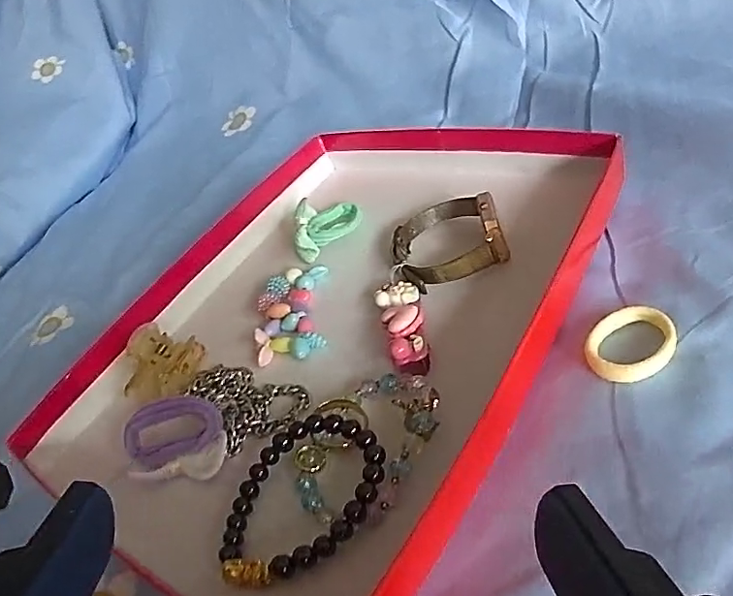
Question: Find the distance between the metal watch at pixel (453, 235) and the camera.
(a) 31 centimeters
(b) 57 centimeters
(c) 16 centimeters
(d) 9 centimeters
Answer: (a)

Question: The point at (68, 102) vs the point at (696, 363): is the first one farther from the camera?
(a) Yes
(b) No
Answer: (a)

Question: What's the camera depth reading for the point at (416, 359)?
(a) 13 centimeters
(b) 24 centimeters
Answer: (b)

